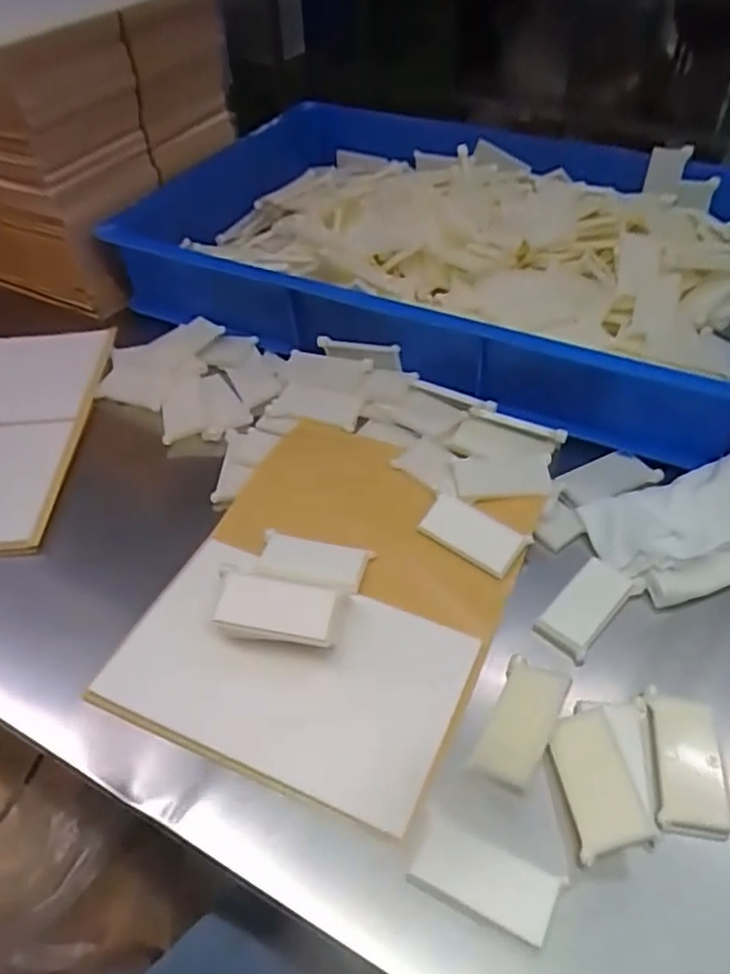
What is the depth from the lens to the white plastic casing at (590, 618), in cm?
45.0
